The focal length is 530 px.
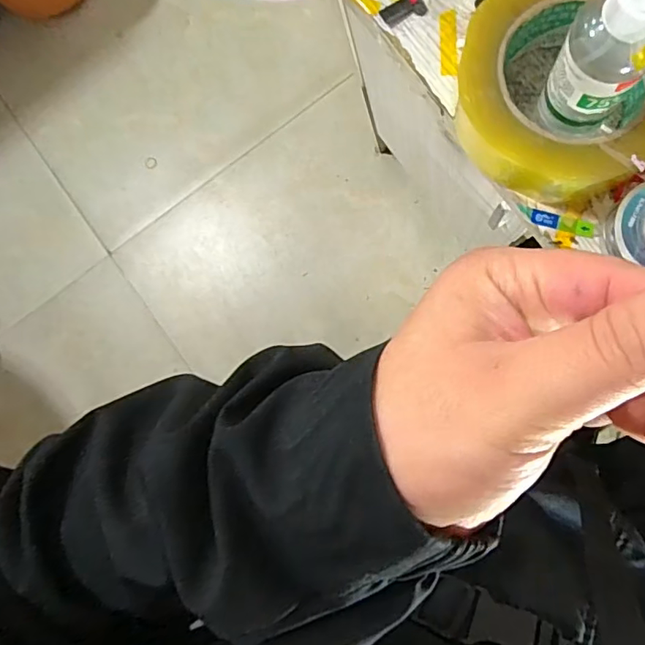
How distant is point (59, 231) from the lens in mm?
1197

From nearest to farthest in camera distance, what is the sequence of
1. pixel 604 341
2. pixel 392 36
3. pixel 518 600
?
pixel 604 341 < pixel 392 36 < pixel 518 600

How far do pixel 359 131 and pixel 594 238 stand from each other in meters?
0.836

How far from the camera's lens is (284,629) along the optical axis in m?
0.177

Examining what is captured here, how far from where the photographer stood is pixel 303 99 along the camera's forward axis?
43.29 inches

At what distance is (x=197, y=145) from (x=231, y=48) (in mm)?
219

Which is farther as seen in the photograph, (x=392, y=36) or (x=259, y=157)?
(x=259, y=157)

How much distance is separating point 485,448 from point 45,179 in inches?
50.16

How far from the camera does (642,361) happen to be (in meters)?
0.115

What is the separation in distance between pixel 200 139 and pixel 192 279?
0.296 meters

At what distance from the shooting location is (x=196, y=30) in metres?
1.139

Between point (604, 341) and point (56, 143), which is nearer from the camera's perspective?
point (604, 341)

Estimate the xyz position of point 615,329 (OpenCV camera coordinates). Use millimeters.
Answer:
(72, 1, 118)

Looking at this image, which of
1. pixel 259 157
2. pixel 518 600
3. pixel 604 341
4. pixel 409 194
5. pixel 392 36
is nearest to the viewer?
pixel 604 341

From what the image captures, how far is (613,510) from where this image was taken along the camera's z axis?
0.440 meters

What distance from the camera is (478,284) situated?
152mm

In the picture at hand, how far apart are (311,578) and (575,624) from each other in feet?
0.865

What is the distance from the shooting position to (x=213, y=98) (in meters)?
1.123

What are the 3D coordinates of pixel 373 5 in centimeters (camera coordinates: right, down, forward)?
(3.2, -19.7, 30.6)

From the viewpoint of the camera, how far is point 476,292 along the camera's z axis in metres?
0.151

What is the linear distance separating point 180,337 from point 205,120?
1.480ft

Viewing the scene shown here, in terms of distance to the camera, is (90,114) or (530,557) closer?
(530,557)

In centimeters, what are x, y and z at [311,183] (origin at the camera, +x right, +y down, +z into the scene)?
(-1.4, -28.9, 106.9)
